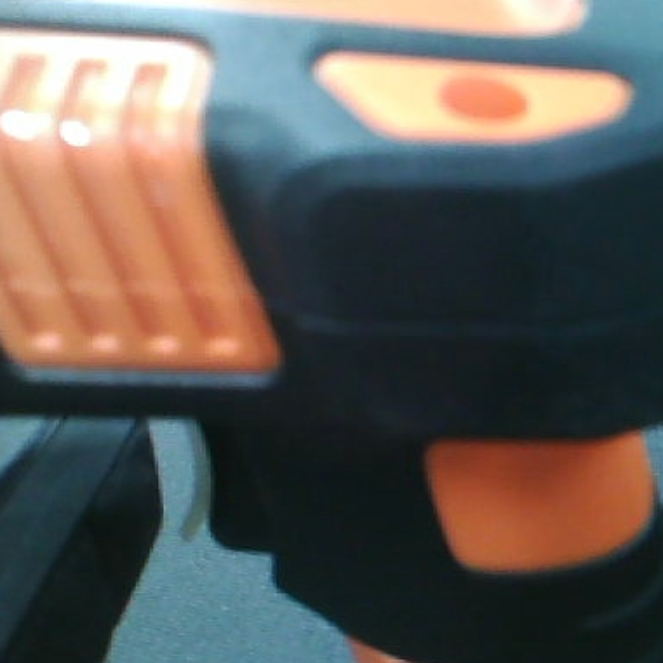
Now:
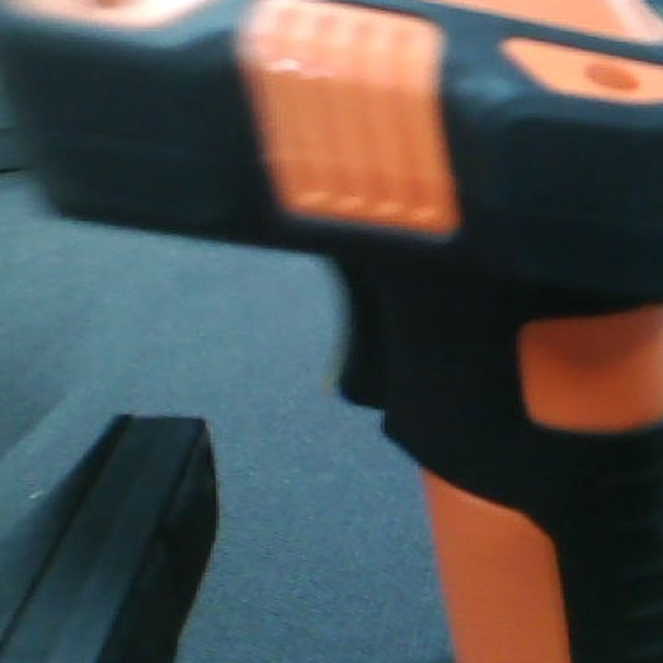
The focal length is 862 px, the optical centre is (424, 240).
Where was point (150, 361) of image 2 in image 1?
hidden
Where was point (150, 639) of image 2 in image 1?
on the gripper
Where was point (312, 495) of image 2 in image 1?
[270, 593]
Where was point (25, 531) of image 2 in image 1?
on the gripper
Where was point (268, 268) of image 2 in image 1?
hidden
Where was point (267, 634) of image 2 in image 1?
out of view
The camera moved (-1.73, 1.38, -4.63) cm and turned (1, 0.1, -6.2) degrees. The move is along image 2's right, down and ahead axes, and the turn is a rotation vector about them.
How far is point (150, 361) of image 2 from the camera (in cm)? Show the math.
Same point in image 1: hidden, so can't triangulate
Depth by eye ≈ 41.0 cm
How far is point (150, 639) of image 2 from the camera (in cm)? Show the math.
Same point in image 1: it moves with the camera, so can't triangulate
Depth by eye ≈ 8.6 cm
